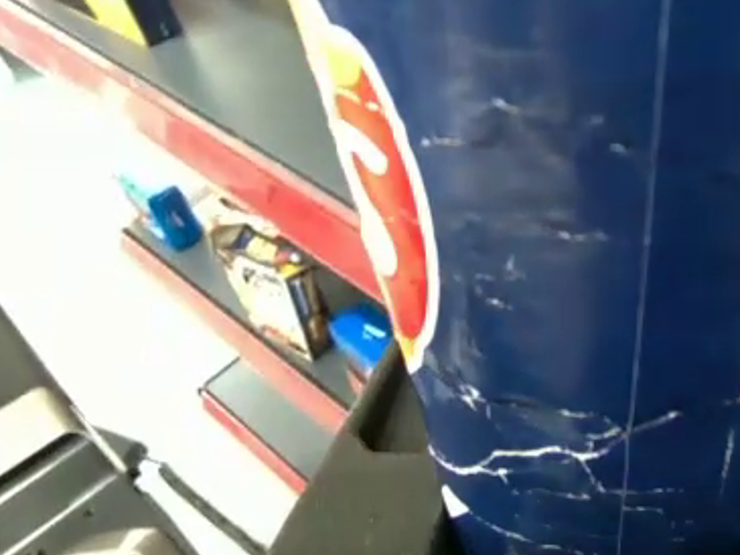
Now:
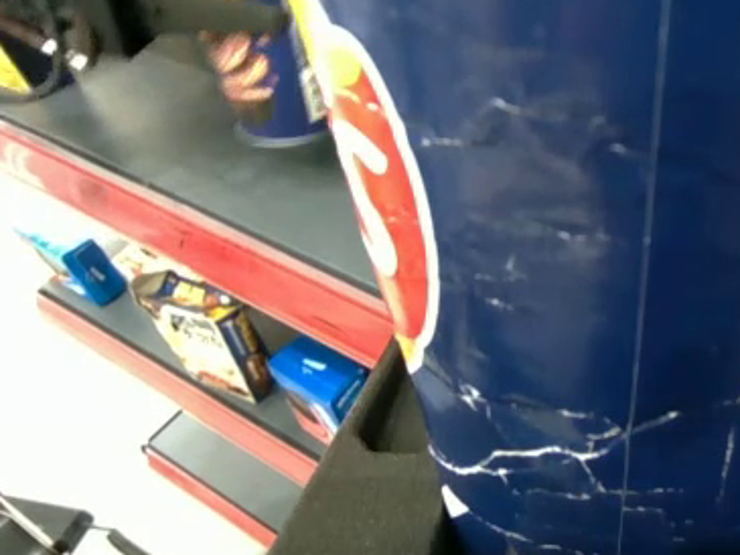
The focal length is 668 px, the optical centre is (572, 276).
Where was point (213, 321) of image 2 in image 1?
[283, 277]
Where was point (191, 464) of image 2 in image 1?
[242, 411]
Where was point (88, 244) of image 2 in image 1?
[172, 190]
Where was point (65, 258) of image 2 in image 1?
[150, 201]
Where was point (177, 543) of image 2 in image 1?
[221, 485]
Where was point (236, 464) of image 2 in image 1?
[283, 417]
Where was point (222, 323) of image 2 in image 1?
[290, 280]
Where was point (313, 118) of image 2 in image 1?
hidden
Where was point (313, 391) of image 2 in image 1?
[369, 357]
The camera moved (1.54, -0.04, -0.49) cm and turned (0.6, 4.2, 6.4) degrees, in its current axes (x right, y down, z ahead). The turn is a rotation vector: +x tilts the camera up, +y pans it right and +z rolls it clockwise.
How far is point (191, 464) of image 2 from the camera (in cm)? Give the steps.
Same point in image 1: (242, 411)
Lens distortion: small
Corrected for the turn = (242, 411) rotated by (-0.6, -4.2, -6.4) degrees = (196, 464)
Disparity in x = 196 - 191 = 5 px, too small to triangulate
Estimated depth: about 136.2 cm
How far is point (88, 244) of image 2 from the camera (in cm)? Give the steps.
Same point in image 1: (172, 190)
Lens distortion: small
Corrected for the turn = (172, 190) rotated by (-0.6, -4.2, -6.4) degrees = (96, 243)
Disparity in x = 96 - 88 = 8 px, too small to triangulate
Estimated depth: about 87.4 cm
